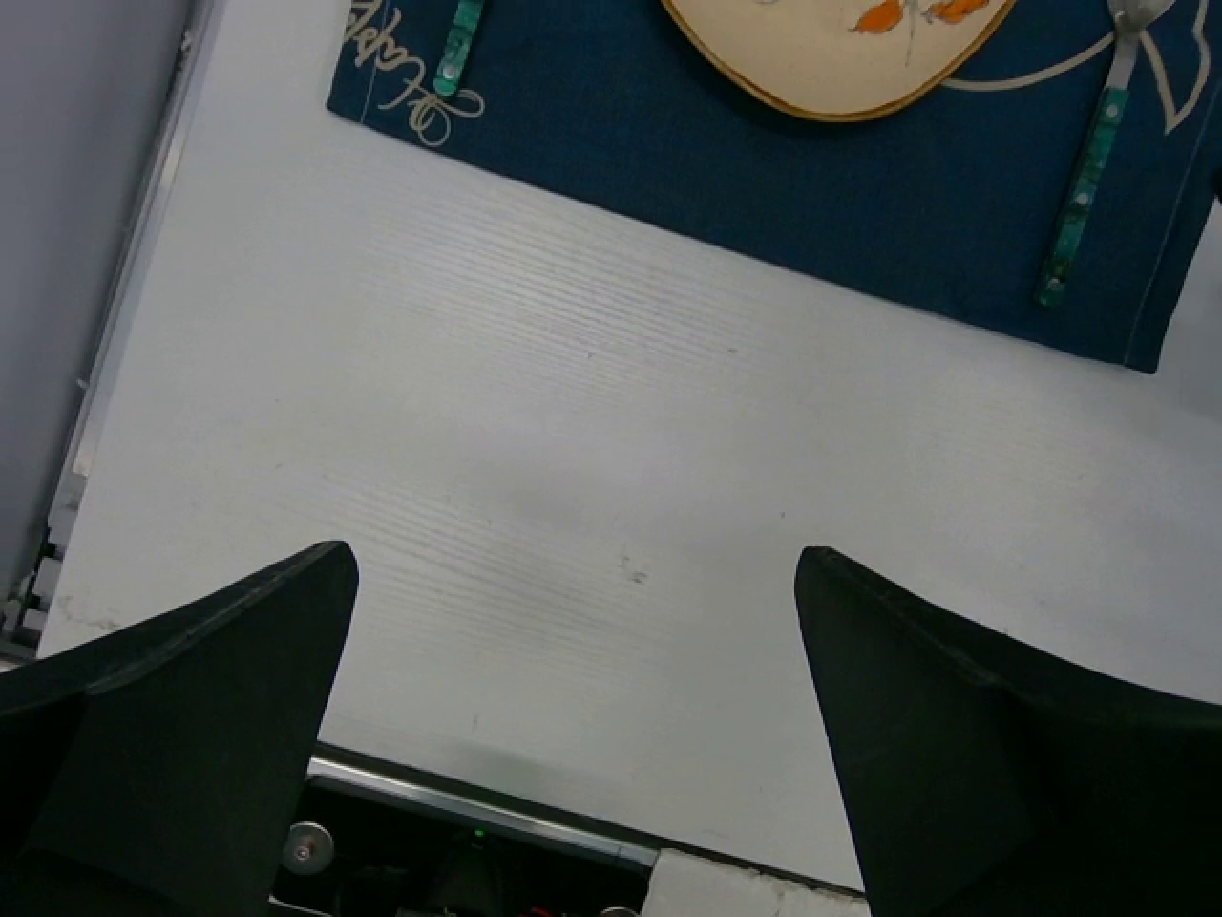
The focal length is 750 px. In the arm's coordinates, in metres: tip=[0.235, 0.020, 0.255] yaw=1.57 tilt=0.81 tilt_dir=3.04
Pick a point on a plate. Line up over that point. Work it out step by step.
Plate: at (841, 48)
Going straight down, the gripper lands at: (545, 469)
Error right in the picture ~ 0.148 m
Error up in the picture ~ 0.212 m
Picture right, in the arm's axes = (cos(yaw), sin(yaw)) = (cos(1.57), sin(1.57)) = (0.001, 1.000)
Picture up, in the arm's axes = (-sin(yaw), cos(yaw)) = (-1.000, 0.001)
Move = error right * picture right + error up * picture up = 0.148 * (0.001, 1.000) + 0.212 * (-1.000, 0.001) = (-0.212, 0.148) m
New position = tip + move = (0.235, 0.020) + (-0.212, 0.148) = (0.023, 0.168) m
Length of the move = sqrt((-0.212)**2 + 0.148**2) = 0.259 m
Already lined up (within 0.02 m)? 0.259 >= 0.02, so no
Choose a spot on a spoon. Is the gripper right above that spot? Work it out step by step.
Spoon: at (1079, 182)
Going straight down, the gripper lands at: (545, 469)
Error right in the picture ~ 0.281 m
Error up in the picture ~ 0.152 m
Picture right, in the arm's axes = (cos(yaw), sin(yaw)) = (cos(1.57), sin(1.57)) = (0.001, 1.000)
Picture up, in the arm's axes = (-sin(yaw), cos(yaw)) = (-1.000, 0.001)
Move = error right * picture right + error up * picture up = 0.281 * (0.001, 1.000) + 0.152 * (-1.000, 0.001) = (-0.152, 0.281) m
New position = tip + move = (0.235, 0.020) + (-0.152, 0.281) = (0.083, 0.301) m
Length of the move = sqrt((-0.152)**2 + 0.281**2) = 0.319 m
Lined up (within 0.02 m)? 0.319 >= 0.02, so no
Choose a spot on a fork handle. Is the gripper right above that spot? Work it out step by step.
Fork handle: at (459, 42)
Going straight down, the gripper lands at: (545, 469)
Error right in the picture ~ -0.042 m
Error up in the picture ~ 0.211 m
Picture right, in the arm's axes = (cos(yaw), sin(yaw)) = (cos(1.57), sin(1.57)) = (0.001, 1.000)
Picture up, in the arm's axes = (-sin(yaw), cos(yaw)) = (-1.000, 0.001)
Move = error right * picture right + error up * picture up = -0.042 * (0.001, 1.000) + 0.211 * (-1.000, 0.001) = (-0.211, -0.042) m
New position = tip + move = (0.235, 0.020) + (-0.211, -0.042) = (0.024, -0.022) m
Length of the move = sqrt((-0.211)**2 + (-0.042)**2) = 0.215 m
Lined up (within 0.02 m)? 0.215 >= 0.02, so no
